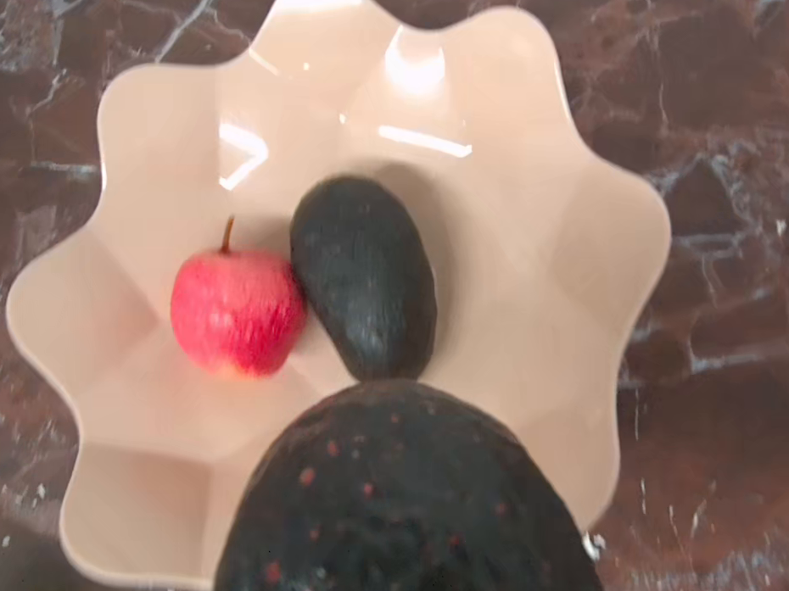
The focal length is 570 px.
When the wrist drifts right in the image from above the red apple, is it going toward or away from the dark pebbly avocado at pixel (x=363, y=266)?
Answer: toward
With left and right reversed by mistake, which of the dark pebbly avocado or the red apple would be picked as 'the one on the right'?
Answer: the red apple
